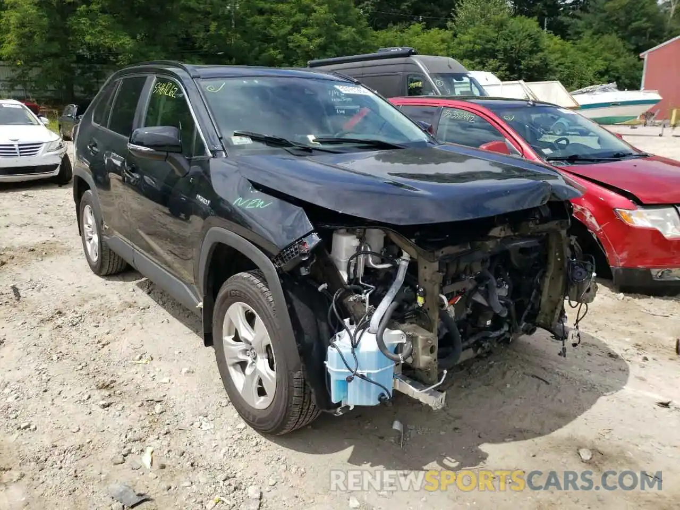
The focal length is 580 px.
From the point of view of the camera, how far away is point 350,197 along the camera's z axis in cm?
257

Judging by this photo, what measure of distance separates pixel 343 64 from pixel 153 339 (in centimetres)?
1034

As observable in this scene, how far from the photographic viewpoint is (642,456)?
3.11 m

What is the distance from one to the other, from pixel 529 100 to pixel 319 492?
17.4 feet

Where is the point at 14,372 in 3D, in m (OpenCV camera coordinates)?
(-2.16, 0.78, 3.86)

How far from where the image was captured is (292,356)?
273 cm

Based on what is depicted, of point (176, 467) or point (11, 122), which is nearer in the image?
point (176, 467)

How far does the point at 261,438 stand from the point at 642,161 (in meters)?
4.68

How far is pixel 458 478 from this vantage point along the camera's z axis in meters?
2.91

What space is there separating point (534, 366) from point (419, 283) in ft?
5.69

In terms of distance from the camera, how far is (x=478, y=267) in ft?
9.96

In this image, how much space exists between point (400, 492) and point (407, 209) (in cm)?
138

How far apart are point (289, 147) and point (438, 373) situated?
1579 mm

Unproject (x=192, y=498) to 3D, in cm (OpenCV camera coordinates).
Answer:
(-70, 116, 278)

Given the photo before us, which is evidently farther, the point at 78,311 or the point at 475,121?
the point at 475,121

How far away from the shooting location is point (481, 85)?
12773 millimetres

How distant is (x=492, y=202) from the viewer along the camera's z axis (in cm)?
269

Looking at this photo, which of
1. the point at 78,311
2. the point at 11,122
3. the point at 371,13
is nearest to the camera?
the point at 78,311

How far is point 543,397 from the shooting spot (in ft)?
12.0

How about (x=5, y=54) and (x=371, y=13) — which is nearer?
(x=5, y=54)

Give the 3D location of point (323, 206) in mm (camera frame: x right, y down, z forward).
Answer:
(-76, -217, 2633)

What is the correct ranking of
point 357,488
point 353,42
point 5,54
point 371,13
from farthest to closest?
point 371,13 > point 353,42 > point 5,54 > point 357,488

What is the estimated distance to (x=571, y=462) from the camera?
3.04 meters
